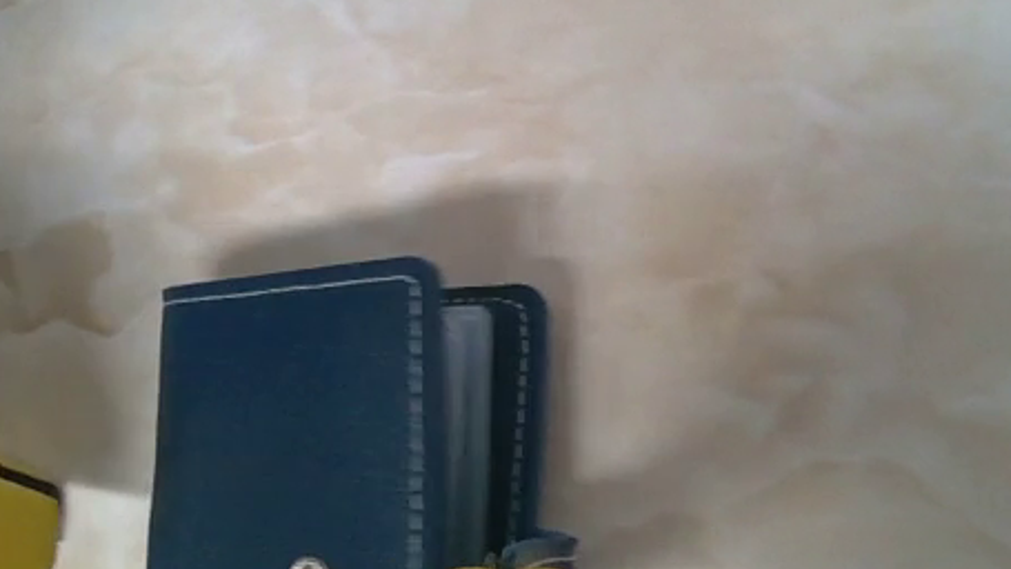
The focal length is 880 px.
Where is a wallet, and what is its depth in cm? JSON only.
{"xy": [352, 412], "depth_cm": 13.9}
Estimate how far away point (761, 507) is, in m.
0.144
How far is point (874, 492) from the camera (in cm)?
13.8
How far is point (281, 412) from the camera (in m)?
0.146
